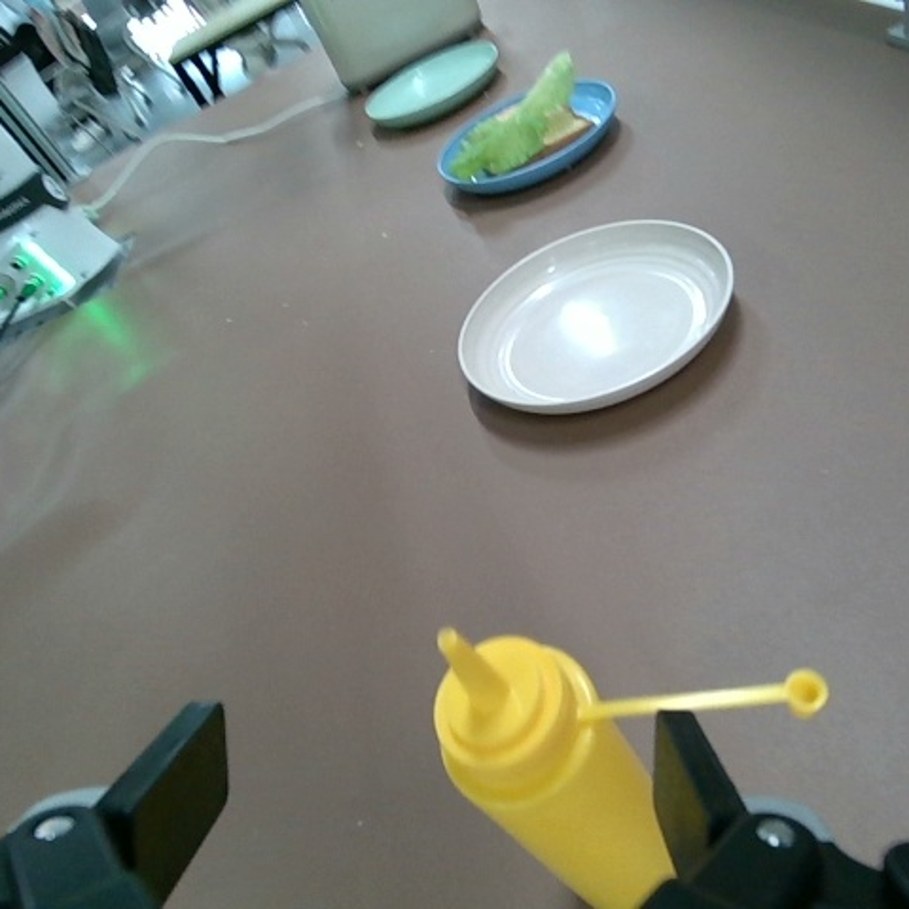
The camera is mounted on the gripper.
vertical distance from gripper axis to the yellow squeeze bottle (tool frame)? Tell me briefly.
2.7 cm down in the tool frame.
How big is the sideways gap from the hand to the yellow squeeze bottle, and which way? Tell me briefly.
2.8 cm to the right or so.
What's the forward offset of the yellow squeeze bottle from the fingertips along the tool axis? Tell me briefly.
2.2 cm forward.
